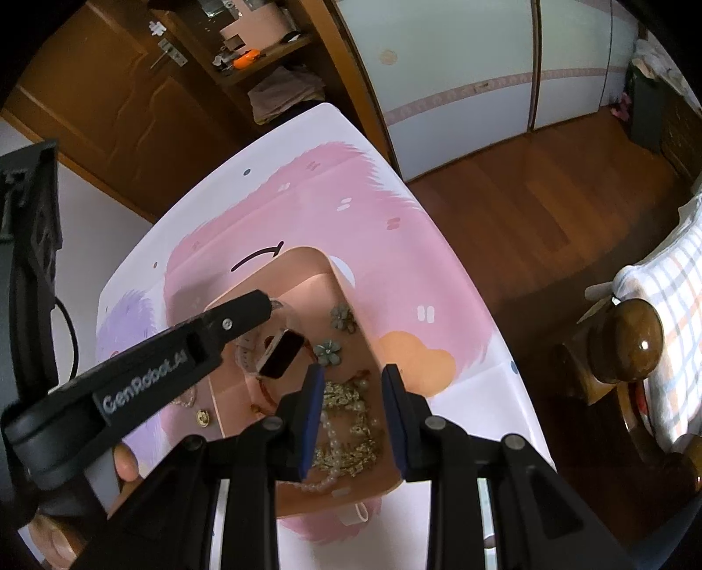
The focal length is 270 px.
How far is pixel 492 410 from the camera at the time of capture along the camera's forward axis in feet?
0.50

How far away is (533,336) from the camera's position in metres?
0.71

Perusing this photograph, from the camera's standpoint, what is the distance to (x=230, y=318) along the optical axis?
0.393ft

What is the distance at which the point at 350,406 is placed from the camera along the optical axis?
0.576 feet

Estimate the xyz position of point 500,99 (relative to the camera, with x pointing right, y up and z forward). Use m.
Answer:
(0.595, 0.811, 0.718)

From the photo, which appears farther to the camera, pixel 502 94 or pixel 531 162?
pixel 531 162

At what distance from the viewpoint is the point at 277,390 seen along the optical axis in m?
0.21

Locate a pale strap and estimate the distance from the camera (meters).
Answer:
[245,354], 0.217 meters

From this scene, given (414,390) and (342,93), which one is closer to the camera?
(414,390)

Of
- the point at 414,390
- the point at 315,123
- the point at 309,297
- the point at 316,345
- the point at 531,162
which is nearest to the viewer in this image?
the point at 414,390

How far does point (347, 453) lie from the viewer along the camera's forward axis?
169 millimetres

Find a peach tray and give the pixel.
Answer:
[338, 272]

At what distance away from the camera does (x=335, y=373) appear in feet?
0.65

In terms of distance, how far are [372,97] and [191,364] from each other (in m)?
0.86

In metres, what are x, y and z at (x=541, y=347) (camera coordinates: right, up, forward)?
(0.607, -0.144, 0.694)

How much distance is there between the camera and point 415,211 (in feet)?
0.72

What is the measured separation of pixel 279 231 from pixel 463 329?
0.664 ft

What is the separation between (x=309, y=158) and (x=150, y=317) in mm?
317

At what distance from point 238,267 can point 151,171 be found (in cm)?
138.7
